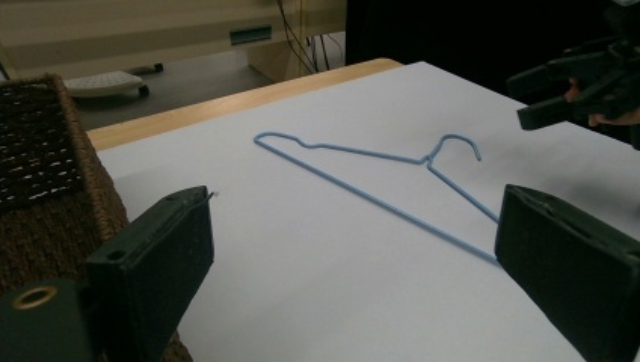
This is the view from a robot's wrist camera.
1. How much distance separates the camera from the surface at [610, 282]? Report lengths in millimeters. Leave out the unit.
60
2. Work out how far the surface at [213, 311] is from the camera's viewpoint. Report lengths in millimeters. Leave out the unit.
246
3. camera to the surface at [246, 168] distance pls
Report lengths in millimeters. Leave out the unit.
382
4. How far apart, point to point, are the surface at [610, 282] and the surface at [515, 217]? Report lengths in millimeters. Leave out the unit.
26
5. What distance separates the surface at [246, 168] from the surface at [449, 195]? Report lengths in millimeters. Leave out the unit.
232
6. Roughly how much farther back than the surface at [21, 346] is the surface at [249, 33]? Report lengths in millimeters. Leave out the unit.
1423
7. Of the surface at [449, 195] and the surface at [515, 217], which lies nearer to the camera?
surface at [515, 217]
